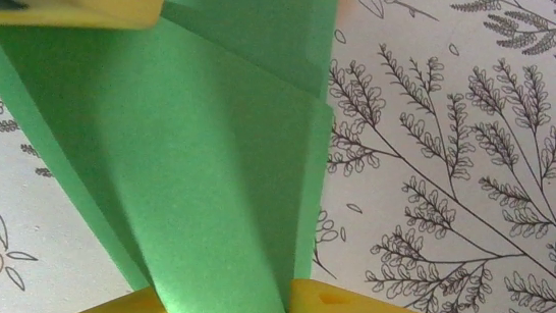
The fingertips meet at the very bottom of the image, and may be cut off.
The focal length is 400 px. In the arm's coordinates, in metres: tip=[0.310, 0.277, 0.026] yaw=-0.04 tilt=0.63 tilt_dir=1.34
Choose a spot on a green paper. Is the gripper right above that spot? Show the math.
Green paper: at (183, 151)
Going straight down, the gripper lands at: (238, 300)
Offset right in the image ≈ -0.012 m
Offset up in the image ≈ 0.035 m
Image right, in the arm's axes = (cos(yaw), sin(yaw)) = (cos(-0.04), sin(-0.04)) = (0.999, -0.040)
Image up, in the arm's axes = (-sin(yaw), cos(yaw)) = (0.040, 0.999)
Move = offset right × image right + offset up × image up = -0.012 × (0.999, -0.040) + 0.035 × (0.040, 0.999) = (-0.011, 0.035) m
Goal = tip + move = (0.310, 0.277) + (-0.011, 0.035) = (0.299, 0.312) m
Length of the move = √((-0.011)² + 0.035²) = 0.037 m
Lined up (within 0.02 m)? 0.037 ≥ 0.02, so no
